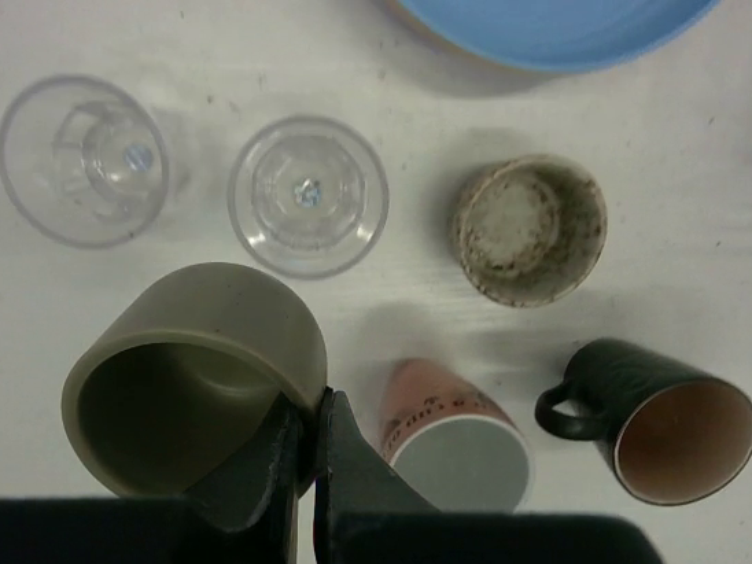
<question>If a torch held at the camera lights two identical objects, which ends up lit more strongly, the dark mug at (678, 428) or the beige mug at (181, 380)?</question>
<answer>the beige mug</answer>
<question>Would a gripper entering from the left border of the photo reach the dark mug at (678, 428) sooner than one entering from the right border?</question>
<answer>no</answer>
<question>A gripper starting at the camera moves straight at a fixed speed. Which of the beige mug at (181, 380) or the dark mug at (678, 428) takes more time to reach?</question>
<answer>the dark mug</answer>
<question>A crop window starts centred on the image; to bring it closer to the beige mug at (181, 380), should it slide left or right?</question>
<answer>left</answer>
